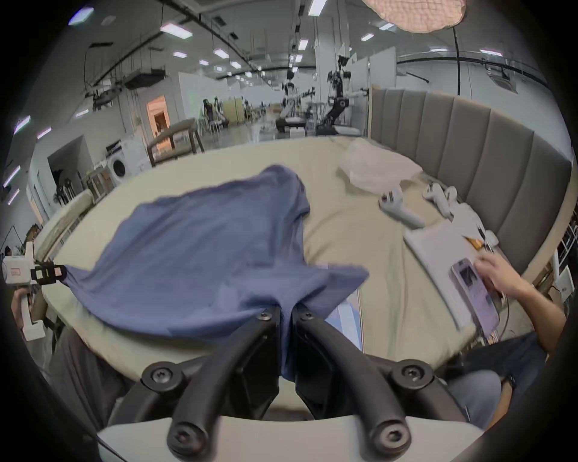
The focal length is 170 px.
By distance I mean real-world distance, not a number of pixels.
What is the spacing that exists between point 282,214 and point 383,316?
0.274 metres

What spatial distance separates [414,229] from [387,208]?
0.266 feet

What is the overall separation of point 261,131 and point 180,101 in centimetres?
426.9

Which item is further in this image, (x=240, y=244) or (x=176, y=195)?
(x=176, y=195)

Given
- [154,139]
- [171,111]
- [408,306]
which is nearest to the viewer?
[408,306]

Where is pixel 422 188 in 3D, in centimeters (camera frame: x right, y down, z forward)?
(44.7, -14.3, 44.9)

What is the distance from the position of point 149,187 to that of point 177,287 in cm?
70.5

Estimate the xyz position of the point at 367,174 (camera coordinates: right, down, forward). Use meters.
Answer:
(0.220, -0.159, 0.433)

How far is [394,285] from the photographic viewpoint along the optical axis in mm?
230

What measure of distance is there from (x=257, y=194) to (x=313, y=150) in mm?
449

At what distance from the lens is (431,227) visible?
12.22 inches

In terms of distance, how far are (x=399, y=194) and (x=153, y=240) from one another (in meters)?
0.605

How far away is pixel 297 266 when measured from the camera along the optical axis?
26.9 centimetres

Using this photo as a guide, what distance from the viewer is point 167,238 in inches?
13.42

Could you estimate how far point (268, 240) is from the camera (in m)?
0.322

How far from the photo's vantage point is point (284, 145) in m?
0.852

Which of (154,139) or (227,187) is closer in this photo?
(227,187)

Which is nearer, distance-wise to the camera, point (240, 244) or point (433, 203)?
point (240, 244)

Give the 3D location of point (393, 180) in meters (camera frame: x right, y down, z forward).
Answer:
(0.298, -0.148, 0.421)

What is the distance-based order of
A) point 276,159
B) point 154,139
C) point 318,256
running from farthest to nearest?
point 154,139 → point 276,159 → point 318,256

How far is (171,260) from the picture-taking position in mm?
293

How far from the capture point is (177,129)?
1563mm

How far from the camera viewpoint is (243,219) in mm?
374
